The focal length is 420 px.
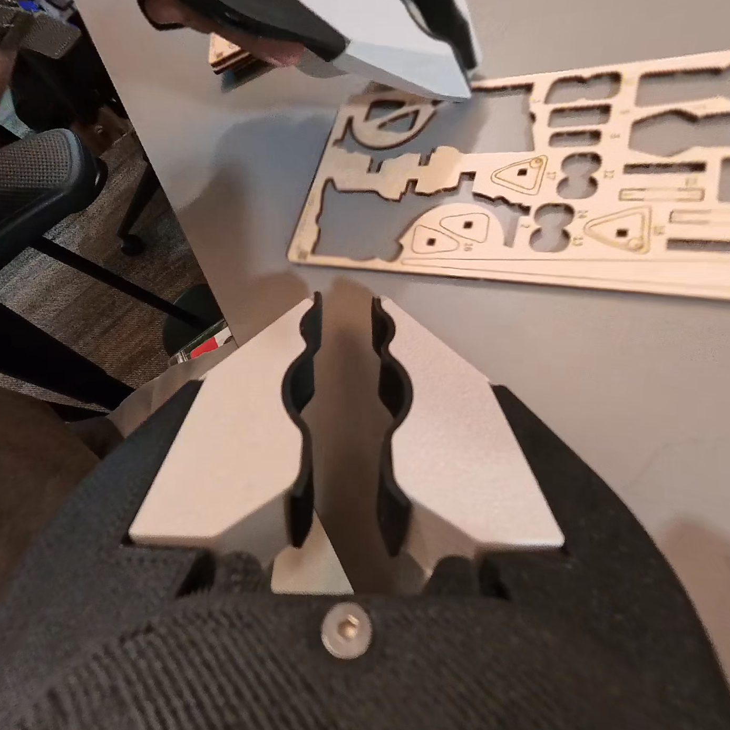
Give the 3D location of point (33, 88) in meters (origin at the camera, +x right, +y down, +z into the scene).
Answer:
(-0.628, -0.525, 0.738)

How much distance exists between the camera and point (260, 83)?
22.9cm

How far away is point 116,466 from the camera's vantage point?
7.4 cm

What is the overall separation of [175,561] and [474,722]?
0.042m

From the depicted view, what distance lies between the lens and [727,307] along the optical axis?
0.124m

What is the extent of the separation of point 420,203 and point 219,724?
166 mm

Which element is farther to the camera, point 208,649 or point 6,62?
point 6,62

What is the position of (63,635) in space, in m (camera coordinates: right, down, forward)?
(-0.038, 0.033, 0.054)

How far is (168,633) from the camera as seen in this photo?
0.051 meters

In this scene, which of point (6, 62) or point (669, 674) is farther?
point (6, 62)

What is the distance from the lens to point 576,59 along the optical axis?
0.163 m

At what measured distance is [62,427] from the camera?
0.728 feet

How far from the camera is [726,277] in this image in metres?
0.126

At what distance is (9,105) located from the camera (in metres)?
1.489

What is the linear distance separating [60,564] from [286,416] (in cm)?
4.1

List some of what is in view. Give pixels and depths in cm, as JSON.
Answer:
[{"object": "sheet", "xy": [555, 192], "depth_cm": 15.0}, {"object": "office chair", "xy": [24, 186], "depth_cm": 24.8}]

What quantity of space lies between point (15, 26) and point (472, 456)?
0.242 m
